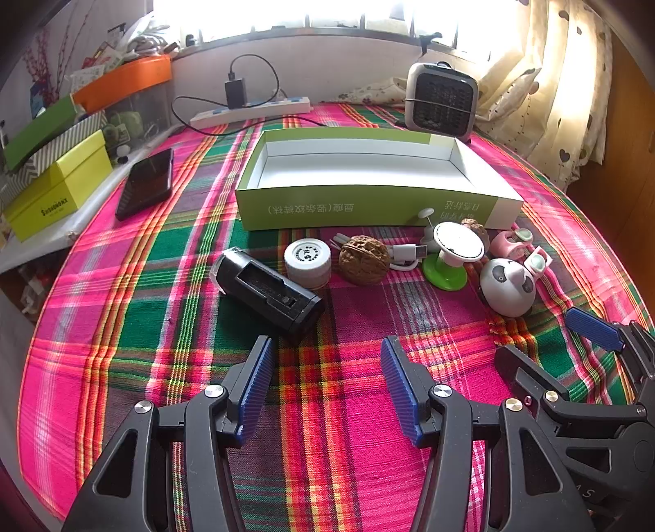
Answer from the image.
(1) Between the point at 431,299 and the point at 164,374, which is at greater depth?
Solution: The point at 431,299.
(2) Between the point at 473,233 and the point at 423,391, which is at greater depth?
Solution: The point at 473,233.
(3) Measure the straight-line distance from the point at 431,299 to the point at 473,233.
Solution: ~5.1 centimeters.
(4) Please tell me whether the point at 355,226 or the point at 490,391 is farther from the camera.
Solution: The point at 355,226.
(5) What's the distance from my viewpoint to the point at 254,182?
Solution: ~20.3 centimeters.
